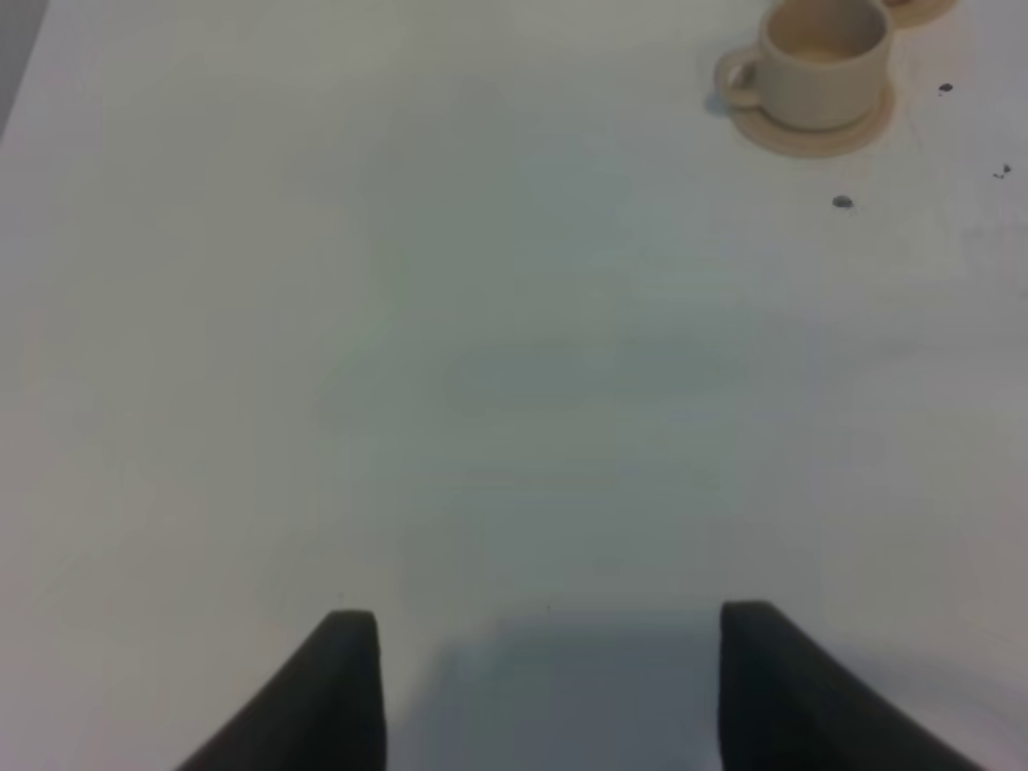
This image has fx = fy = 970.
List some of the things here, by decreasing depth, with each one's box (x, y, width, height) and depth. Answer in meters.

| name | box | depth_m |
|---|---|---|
| beige saucer | [729, 84, 166, 73] | 0.422 |
| beige cup | [715, 0, 178, 130] | 0.383 |

